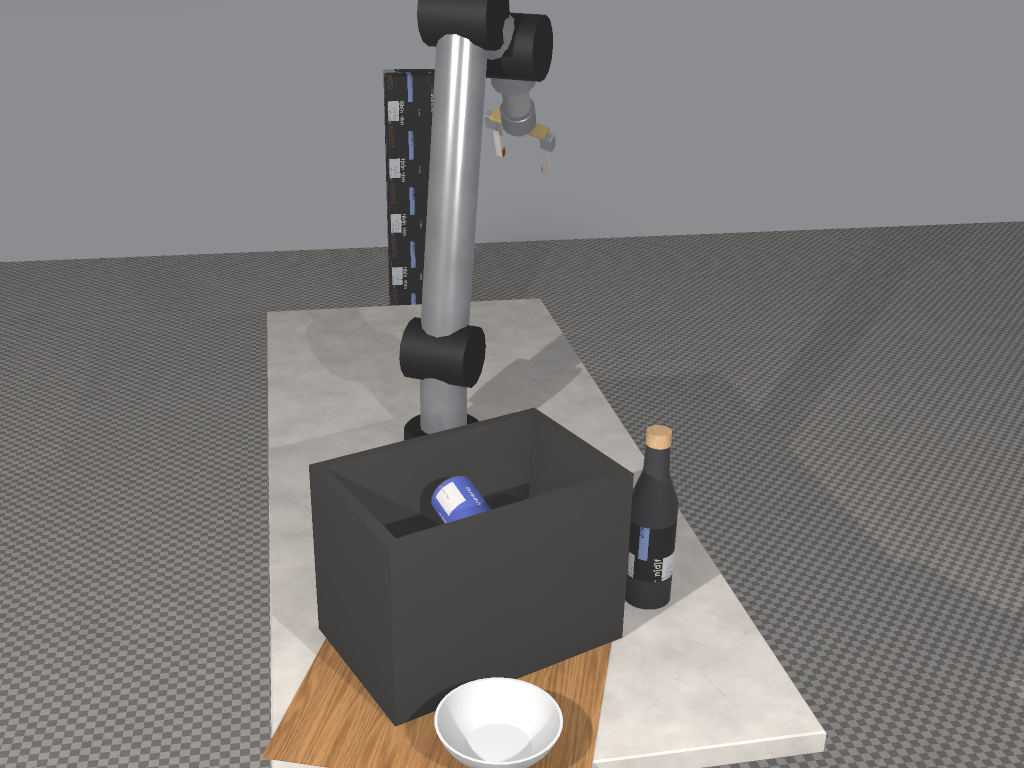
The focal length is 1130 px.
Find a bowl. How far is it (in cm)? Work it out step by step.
Pixel: (498, 723)
Edge pixels: (434, 722), (562, 722)
Apparent span = 562 − 434 = 128 px
Physical span ≈ 13.0 cm
Distance = focal length × physical span / apparent span = 1130 × 13.0 / 128 = 114.8 cm
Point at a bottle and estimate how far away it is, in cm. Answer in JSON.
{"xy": [652, 526], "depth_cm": 134.9}
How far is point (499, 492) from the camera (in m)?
1.408
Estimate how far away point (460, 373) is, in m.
1.676
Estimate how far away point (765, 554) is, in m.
3.200
